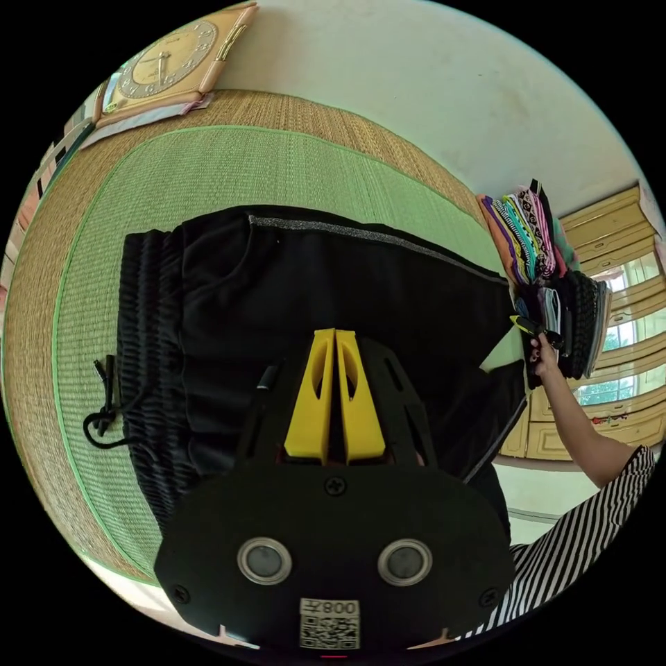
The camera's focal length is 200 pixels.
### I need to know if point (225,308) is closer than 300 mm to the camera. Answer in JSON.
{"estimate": true}

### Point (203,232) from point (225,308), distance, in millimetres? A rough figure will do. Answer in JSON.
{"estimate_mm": 86}

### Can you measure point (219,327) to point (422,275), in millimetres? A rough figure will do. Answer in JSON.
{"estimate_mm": 303}

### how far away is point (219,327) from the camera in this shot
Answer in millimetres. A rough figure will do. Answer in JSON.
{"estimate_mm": 149}

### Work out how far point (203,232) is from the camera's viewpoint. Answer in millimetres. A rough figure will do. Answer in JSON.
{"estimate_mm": 151}

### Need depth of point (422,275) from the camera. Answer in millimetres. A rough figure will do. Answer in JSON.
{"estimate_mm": 300}

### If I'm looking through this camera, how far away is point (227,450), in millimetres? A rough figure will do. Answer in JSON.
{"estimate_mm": 128}

